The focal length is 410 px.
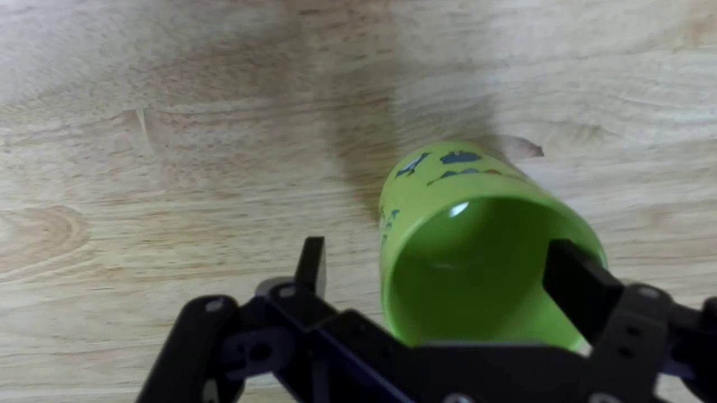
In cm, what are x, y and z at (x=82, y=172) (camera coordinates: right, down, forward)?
(-16.6, -1.9, 24.5)

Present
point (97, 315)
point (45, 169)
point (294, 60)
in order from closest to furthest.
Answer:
point (294, 60) < point (45, 169) < point (97, 315)

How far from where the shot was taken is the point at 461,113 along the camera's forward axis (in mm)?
227

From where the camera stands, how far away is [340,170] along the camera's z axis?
24.0 centimetres

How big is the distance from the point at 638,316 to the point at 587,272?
0.03m

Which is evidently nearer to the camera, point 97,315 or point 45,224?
point 45,224

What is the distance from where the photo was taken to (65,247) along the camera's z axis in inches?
10.33

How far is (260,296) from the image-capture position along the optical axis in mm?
117

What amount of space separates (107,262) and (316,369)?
228mm

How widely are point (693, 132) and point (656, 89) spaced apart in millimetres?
34

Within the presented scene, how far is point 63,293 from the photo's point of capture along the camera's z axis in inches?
10.79

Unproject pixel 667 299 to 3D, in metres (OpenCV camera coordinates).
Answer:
(0.084, 0.026, 0.113)

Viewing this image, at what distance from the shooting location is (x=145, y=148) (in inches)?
9.41

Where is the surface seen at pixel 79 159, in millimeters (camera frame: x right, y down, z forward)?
(-166, -26, 242)

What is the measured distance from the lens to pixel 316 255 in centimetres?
13.8

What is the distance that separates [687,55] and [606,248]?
11.3 centimetres

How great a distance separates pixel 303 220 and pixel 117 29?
143 mm

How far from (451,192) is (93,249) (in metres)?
0.23

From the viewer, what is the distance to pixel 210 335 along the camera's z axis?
0.315 ft

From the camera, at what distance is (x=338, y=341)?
8.8 centimetres

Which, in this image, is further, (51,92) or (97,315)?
(97,315)

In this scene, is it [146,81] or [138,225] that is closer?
[146,81]

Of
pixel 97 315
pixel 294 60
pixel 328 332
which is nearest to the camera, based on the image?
pixel 328 332
